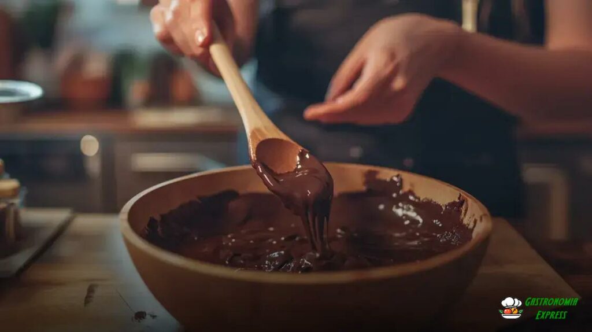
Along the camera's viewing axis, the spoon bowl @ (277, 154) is 85.1 cm out.
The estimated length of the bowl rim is 25.4 cm.
